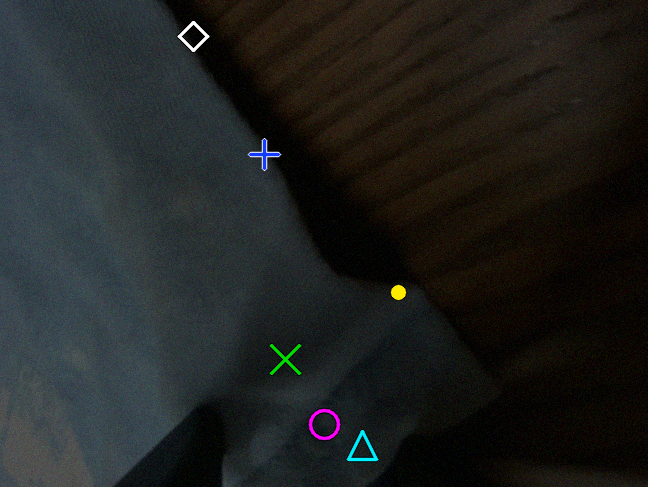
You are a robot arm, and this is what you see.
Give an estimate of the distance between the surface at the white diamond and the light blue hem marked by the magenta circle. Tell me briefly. About 2.6 inches.
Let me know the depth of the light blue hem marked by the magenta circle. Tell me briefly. Depth: 3.5 inches.
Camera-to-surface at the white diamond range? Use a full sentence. The camera is 3.2 inches from the surface at the white diamond.
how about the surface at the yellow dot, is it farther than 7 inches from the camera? no
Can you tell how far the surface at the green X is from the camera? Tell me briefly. It's about 3.5 inches away.
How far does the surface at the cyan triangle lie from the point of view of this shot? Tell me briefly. That's 3.5 inches.
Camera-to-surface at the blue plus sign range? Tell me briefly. The depth is 3.2 inches.
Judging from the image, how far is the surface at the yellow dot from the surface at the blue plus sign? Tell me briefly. Looks like 1.2 inches.
